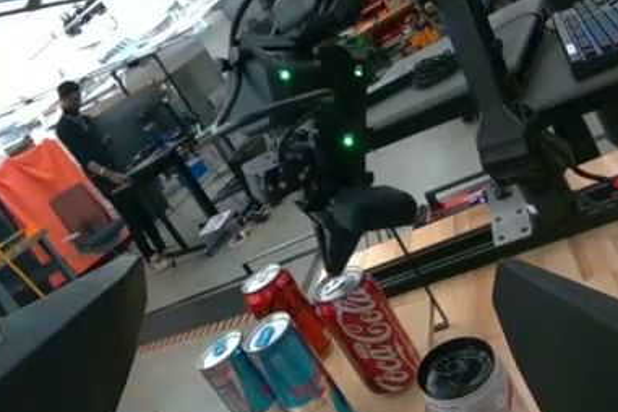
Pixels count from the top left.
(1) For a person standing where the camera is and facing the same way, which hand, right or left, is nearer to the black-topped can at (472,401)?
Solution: right
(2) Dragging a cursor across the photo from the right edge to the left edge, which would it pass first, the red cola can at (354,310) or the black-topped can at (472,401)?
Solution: the black-topped can
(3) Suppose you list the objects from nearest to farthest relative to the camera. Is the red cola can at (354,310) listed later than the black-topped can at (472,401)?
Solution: yes
